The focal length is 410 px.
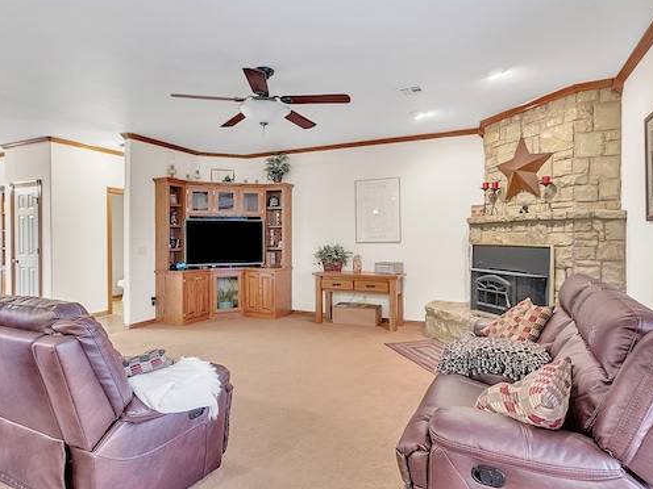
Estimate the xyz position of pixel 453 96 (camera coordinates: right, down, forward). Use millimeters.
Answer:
(1232, -1441, 4084)

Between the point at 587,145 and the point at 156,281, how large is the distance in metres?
5.32

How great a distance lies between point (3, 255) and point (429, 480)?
725cm

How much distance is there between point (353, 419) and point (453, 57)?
2.75 metres

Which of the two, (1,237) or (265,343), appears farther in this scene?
(1,237)

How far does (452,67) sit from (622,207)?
194cm

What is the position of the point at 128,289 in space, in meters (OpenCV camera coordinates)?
(-2.61, 0.60, 5.37)

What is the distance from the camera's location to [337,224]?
6.17 metres

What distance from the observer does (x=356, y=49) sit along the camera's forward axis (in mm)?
3010

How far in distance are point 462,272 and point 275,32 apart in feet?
12.5

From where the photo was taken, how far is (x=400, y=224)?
576 cm

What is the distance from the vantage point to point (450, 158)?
5.44 meters

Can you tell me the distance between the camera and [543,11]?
2566 mm

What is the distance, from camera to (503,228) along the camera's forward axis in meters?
4.60

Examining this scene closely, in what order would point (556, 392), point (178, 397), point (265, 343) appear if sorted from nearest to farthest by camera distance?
point (556, 392) → point (178, 397) → point (265, 343)

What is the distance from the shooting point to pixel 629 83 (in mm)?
3451

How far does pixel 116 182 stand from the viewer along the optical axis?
6.36 m

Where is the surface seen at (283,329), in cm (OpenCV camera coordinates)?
(-56, 111, 541)

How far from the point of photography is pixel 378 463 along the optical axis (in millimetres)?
2262

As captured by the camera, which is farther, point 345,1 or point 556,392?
point 345,1

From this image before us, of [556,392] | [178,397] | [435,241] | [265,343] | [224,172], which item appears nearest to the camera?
[556,392]

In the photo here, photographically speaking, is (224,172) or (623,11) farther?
(224,172)

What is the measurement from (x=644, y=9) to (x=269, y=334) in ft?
14.6
